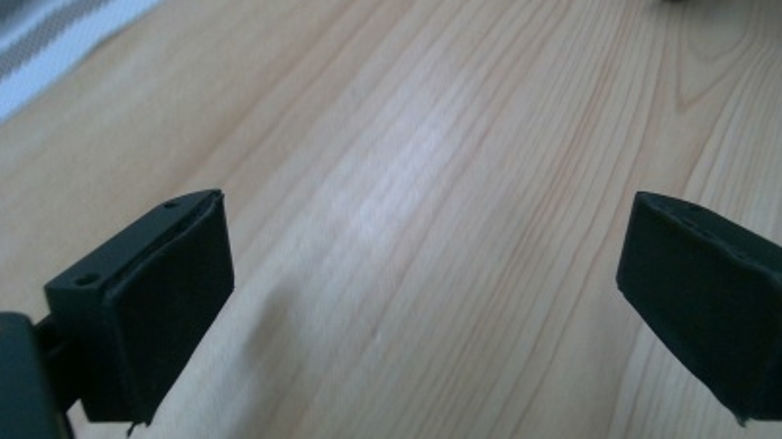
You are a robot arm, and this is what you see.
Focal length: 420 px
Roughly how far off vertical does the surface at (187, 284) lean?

6 deg.

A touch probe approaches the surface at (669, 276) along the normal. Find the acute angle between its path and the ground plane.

0 deg.

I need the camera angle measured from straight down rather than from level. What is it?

23 deg.

